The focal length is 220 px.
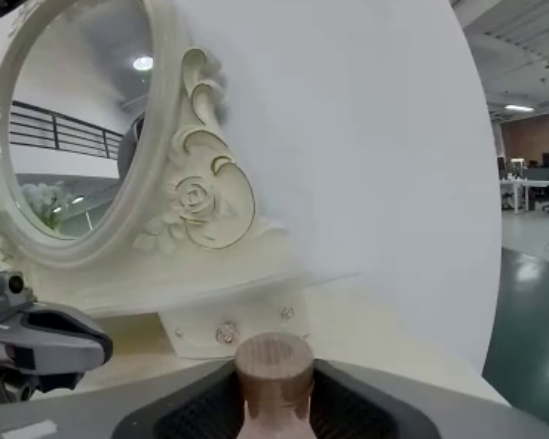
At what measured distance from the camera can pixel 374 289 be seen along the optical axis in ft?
1.353

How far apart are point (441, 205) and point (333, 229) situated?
24.6 centimetres

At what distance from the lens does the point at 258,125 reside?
37.5 cm

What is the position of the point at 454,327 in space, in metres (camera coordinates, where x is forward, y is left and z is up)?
(0.431, -0.457, -0.262)

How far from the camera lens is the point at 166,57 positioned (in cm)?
29.9

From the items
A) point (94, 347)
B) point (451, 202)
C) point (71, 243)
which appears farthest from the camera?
point (451, 202)

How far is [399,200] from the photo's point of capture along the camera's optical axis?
0.398 m

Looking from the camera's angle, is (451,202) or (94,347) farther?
(451,202)

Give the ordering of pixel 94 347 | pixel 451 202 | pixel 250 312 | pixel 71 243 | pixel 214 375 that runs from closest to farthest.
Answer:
pixel 214 375, pixel 94 347, pixel 250 312, pixel 71 243, pixel 451 202

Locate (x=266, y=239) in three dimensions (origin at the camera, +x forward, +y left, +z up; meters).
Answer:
(0.342, 0.013, -0.031)

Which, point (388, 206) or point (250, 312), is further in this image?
point (388, 206)

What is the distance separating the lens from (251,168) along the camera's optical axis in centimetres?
37.6

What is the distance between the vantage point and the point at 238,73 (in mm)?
367

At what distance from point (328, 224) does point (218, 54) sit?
1.214ft

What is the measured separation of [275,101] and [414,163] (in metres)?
0.287

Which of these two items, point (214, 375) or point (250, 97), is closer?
point (214, 375)

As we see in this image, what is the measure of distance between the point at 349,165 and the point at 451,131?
0.849 feet

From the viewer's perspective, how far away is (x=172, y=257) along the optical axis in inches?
13.66

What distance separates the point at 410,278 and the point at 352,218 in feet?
0.613

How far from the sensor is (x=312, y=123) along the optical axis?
380 mm

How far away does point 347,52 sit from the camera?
1.222 ft

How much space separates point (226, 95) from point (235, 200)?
7.51 inches

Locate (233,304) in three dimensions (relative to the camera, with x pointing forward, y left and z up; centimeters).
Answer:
(22.3, 4.3, -8.9)
